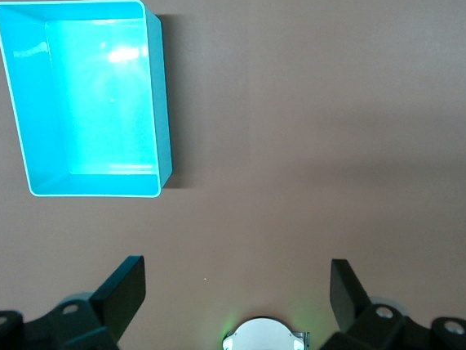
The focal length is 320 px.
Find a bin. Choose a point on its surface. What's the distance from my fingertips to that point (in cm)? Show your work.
Where the fingertips would meet: at (238, 277), depth ≈ 16.4 cm
Bin: at (28, 161), depth ≈ 56.7 cm
Ahead = object depth − fingertip depth = 56.7 − 16.4 = 40.3 cm
Right of the fingertips ≈ -40.5 cm
Down from the fingertips ≈ -5.5 cm
Distance = √(ahead² + right² + down²) = √(40.3² + (-40.5)² + (-5.5)²) = 57.4 cm
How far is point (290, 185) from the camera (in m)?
0.644
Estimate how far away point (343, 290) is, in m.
0.125
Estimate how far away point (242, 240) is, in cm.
67.8
